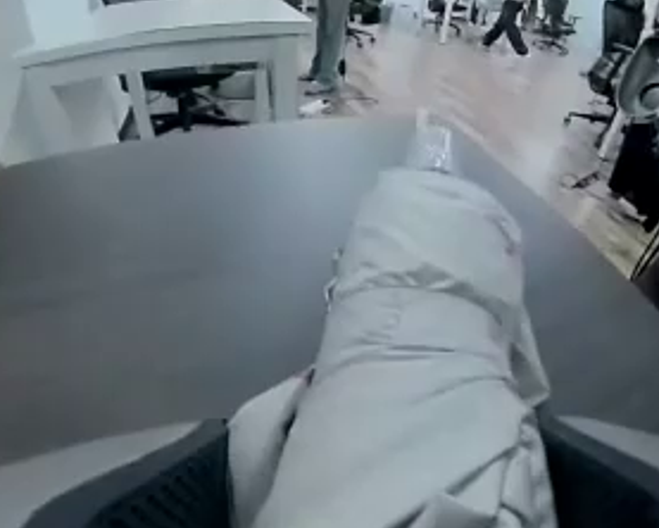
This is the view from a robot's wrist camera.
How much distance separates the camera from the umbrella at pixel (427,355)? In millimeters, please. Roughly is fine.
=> 76
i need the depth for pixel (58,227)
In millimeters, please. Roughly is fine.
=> 187
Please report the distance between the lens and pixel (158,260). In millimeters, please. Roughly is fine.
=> 170
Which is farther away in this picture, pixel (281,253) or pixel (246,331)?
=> pixel (281,253)
